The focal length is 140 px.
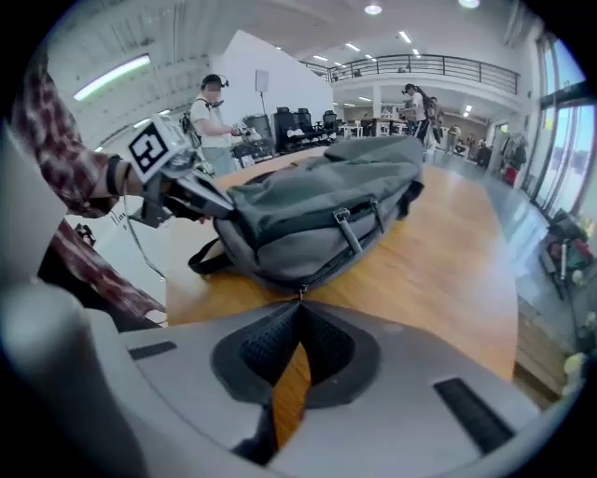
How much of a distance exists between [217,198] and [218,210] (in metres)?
0.022

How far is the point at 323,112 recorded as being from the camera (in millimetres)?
3934

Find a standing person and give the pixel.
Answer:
[214, 111]

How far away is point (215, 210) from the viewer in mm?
206

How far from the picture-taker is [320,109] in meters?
3.810

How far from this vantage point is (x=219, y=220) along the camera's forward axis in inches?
8.65

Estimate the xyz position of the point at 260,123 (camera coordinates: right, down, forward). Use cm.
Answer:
(-88.4, -235.0, 251.7)

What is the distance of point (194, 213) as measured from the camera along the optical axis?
221 millimetres

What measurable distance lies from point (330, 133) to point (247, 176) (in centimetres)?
510.4

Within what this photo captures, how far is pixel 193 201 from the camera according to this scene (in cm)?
18.1

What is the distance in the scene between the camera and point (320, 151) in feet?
2.813

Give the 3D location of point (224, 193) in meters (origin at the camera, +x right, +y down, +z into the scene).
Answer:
(-0.141, -0.072, 0.232)

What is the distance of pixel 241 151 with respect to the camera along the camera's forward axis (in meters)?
1.392
